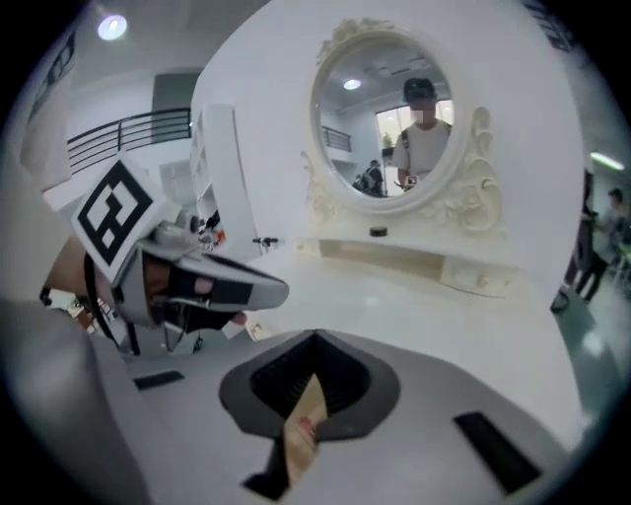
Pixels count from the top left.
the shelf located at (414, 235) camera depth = 38.1 centimeters
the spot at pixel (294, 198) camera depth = 69.4 centimeters
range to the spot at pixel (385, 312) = 25.9 centimeters
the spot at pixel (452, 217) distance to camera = 30.3 centimeters
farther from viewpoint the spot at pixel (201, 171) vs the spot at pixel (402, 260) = The spot at pixel (201, 171)
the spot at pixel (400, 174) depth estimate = 37.9 centimeters
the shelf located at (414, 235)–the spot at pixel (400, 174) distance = 18.8 centimeters
